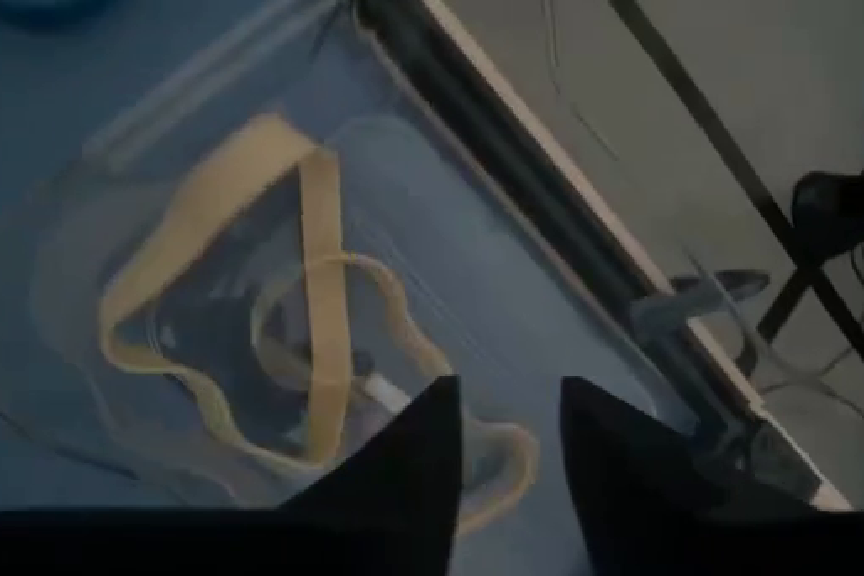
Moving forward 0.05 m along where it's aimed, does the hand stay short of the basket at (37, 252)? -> Yes.
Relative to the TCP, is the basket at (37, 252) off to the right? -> No.
